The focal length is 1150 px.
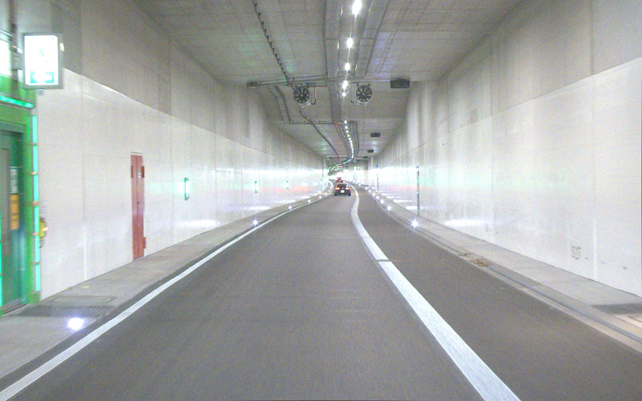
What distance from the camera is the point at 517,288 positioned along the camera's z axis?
17.0 metres

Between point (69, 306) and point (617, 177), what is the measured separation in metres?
7.71

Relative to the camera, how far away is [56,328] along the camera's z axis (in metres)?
11.8

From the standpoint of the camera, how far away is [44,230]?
13.8m

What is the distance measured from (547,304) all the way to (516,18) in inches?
431

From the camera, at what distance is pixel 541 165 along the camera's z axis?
21888mm

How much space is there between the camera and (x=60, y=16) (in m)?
14.9

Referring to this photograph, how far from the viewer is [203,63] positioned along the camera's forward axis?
103 feet

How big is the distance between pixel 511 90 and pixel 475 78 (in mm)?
6678

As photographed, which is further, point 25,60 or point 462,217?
point 462,217

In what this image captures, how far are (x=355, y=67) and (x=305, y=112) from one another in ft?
90.4

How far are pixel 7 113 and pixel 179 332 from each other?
3.05 meters

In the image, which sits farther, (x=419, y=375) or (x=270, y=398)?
(x=419, y=375)

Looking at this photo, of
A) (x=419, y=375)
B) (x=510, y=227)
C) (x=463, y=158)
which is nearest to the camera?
(x=419, y=375)

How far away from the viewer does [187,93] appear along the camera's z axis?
92.4ft

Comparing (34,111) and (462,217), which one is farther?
(462,217)

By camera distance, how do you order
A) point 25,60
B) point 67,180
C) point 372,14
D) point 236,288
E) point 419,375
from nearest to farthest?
point 419,375 < point 25,60 < point 67,180 < point 236,288 < point 372,14

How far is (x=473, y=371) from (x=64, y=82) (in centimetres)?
598

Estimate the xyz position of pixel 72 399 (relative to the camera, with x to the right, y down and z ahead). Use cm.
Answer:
(-175, 144, 815)

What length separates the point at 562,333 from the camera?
1178 centimetres

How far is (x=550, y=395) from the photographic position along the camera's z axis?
846cm

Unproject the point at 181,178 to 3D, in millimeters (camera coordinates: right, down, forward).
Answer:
(-3179, -405, 26513)

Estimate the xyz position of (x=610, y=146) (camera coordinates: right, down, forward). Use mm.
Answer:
(4178, -713, 16446)
